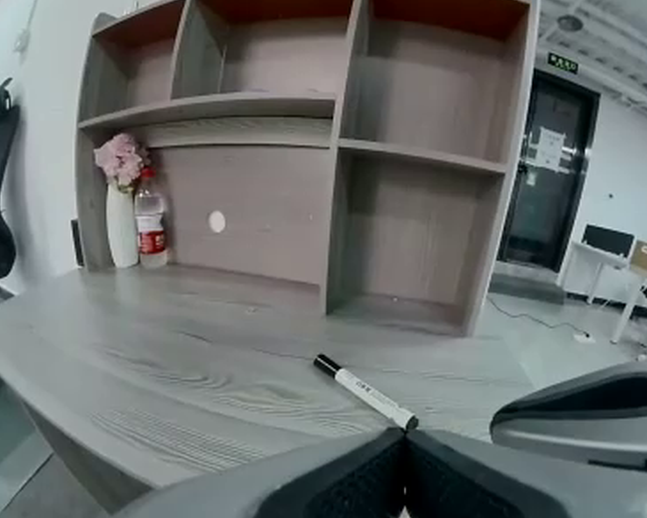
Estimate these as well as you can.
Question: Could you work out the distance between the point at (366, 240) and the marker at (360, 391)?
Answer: 33 centimeters

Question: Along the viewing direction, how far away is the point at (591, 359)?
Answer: 125 centimeters

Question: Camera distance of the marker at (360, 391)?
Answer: 26 centimeters

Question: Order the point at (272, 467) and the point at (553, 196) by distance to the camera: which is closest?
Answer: the point at (272, 467)

